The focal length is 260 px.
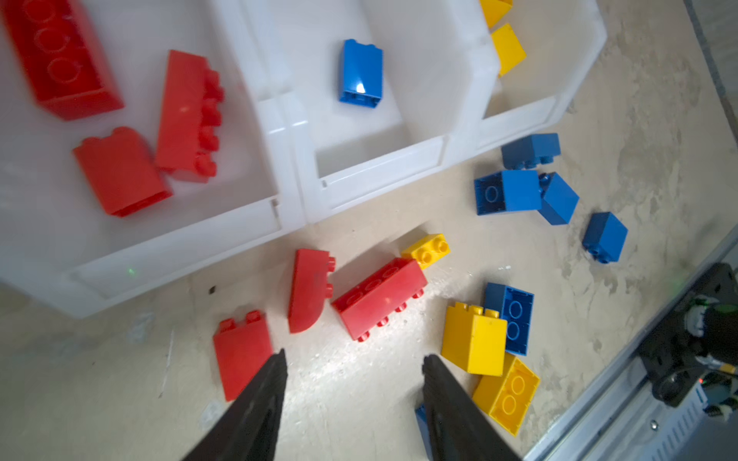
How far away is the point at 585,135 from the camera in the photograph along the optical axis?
0.934ft

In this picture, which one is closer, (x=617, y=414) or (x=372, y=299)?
(x=372, y=299)

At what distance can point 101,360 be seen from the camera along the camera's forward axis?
0.15 metres

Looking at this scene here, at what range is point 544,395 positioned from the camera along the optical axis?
0.786 ft

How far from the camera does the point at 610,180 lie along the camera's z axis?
0.29 metres

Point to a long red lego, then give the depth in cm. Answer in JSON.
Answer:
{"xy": [379, 297], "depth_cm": 17.0}

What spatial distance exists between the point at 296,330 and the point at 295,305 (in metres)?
0.01

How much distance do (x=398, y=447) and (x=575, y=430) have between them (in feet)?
0.61

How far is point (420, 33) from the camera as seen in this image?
0.17 m

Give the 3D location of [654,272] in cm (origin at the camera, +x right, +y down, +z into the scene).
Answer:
(34.5, 5.3, 30.0)

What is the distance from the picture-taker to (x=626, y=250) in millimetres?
289

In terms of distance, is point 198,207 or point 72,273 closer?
point 72,273

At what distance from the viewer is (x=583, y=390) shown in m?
0.25

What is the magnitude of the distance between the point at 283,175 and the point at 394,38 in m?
0.14

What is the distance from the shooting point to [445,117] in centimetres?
17.2

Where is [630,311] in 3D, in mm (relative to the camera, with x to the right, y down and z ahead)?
(299, 90, 282)

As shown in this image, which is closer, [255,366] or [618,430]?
[255,366]

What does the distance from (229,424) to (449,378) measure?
0.06 m
